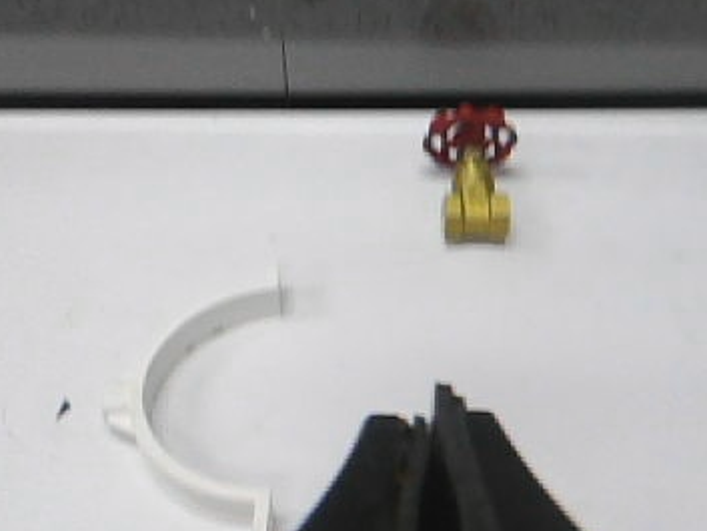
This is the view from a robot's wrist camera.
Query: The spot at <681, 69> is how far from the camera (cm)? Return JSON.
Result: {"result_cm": 58}
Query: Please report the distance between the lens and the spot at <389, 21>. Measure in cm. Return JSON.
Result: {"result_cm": 56}
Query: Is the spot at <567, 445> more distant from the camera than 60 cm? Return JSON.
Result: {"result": false}
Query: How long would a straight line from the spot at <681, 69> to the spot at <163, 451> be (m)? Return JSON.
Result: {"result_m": 0.37}
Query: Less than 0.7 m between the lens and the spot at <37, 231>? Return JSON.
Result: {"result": true}
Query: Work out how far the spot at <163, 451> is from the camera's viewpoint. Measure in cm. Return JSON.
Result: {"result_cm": 41}
